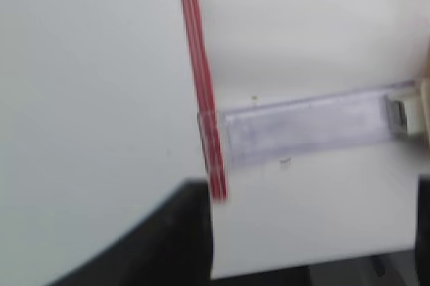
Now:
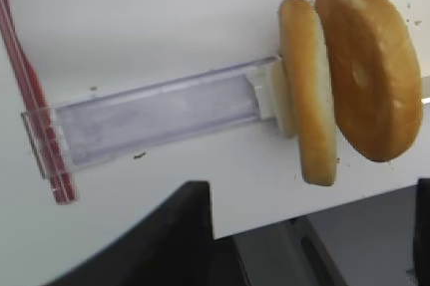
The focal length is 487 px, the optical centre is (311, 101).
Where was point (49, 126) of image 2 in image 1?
[215, 127]
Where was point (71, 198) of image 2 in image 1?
[225, 198]
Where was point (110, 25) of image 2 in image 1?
[276, 44]
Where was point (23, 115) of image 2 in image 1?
[198, 115]
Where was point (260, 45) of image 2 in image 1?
[402, 71]
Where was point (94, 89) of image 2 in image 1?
[255, 98]
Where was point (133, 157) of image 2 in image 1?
[280, 163]
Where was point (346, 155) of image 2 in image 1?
out of view
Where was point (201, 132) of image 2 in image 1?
[341, 146]
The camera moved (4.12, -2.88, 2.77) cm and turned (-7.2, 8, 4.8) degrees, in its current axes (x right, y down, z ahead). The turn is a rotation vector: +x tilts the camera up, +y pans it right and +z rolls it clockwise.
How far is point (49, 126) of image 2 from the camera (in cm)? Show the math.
Same point in image 1: (215, 127)
Lens distortion: small
With the camera's turn undone = (215, 127) rotated by (7.2, -8, -4.8) degrees = (142, 77)
Disparity in x = 142 - 49 = 93 px
Pixels from centre = 142 - 311 = -169 px
Depth = (focal length · move right - pixels from centre · move ahead) / disparity = (487 · 4.12 - (-169) · 2.77) / 93 = (2006.44 - (-468.13)) / 93 = 2474.57 / 93 = 26.6 cm
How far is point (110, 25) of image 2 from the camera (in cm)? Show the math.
Same point in image 1: (276, 44)
Lens distortion: small
With the camera's turn undone = (276, 44) rotated by (7.2, -8, -4.8) degrees = (197, -15)
Disparity in x = 197 - 110 = 87 px
Pixels from centre = 197 - 311 = -114 px
Depth = (focal length · move right - pixels from centre · move ahead) / disparity = (487 · 4.12 - (-114) · 2.77) / 87 = (2006.44 - (-315.78)) / 87 = 2322.22 / 87 = 26.7 cm
